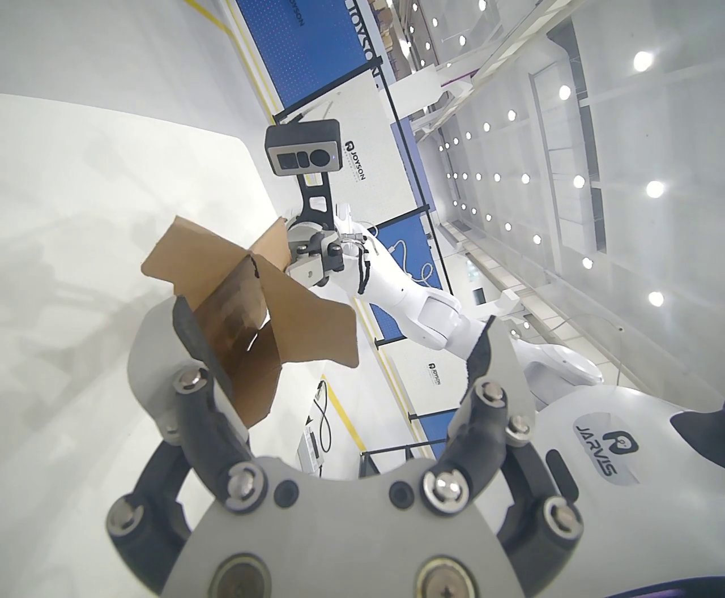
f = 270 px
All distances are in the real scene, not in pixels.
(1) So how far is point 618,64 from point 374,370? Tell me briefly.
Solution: Somewhere around 15.2 feet.
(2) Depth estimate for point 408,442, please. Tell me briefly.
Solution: Somewhere near 11.1 feet.
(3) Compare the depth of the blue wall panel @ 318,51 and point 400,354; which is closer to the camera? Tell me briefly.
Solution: The blue wall panel @ 318,51 is closer to the camera.
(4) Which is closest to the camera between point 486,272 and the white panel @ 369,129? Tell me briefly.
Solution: That's the white panel @ 369,129.
